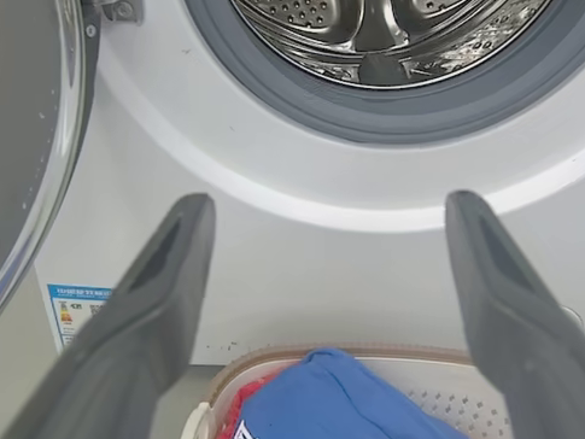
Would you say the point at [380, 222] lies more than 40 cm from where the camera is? Yes
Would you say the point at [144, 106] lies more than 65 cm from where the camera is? No
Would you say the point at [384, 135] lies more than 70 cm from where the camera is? No
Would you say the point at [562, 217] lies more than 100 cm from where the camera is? No
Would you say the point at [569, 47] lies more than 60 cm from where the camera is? No
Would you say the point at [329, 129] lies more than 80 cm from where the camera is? No
